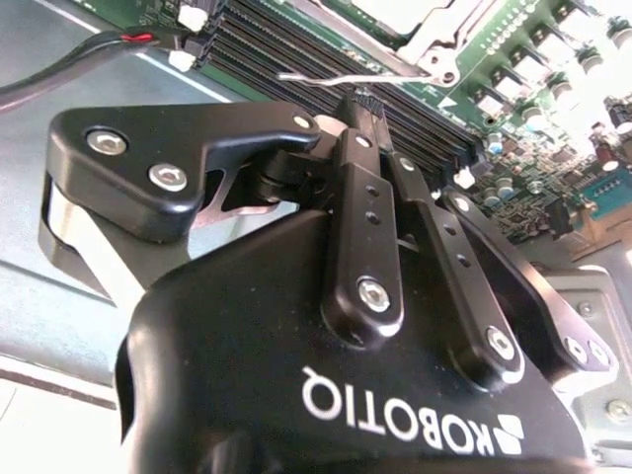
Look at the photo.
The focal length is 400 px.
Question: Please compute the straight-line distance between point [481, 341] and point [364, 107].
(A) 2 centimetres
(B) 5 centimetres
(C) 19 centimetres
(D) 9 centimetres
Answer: (D)

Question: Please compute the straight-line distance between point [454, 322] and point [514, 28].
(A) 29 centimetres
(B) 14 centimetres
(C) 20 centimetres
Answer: (B)

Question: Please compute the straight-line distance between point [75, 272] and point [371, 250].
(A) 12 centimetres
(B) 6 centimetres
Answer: (B)

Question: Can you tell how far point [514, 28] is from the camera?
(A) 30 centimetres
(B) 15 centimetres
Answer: (B)

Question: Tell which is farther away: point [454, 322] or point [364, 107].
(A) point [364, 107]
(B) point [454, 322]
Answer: (A)

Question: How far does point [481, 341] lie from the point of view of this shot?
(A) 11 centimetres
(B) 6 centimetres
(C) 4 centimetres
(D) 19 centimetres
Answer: (B)

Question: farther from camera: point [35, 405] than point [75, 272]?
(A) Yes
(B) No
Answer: (A)

